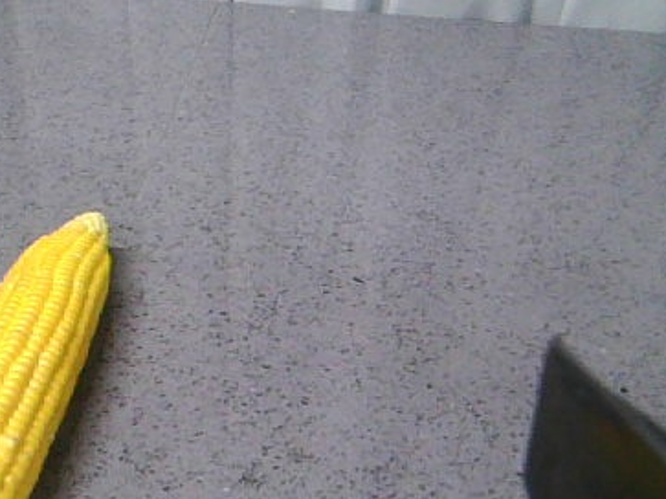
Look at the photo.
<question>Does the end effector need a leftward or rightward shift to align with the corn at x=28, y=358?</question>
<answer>left</answer>
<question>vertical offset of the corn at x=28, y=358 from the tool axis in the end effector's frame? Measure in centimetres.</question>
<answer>down 10.1</answer>
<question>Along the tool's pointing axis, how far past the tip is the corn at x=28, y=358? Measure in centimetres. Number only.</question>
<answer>19.3</answer>
